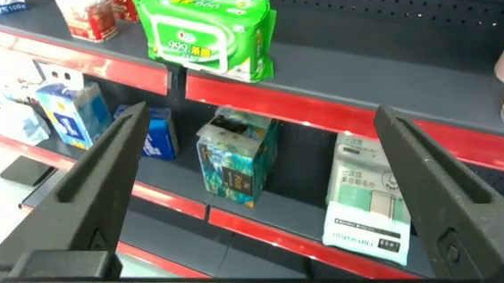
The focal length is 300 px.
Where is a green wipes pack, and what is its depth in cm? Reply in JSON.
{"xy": [206, 28], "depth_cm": 37.9}
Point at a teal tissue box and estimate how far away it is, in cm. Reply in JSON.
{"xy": [238, 158], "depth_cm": 60.7}
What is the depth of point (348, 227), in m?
0.639
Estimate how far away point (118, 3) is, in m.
0.559
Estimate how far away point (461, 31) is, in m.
0.535
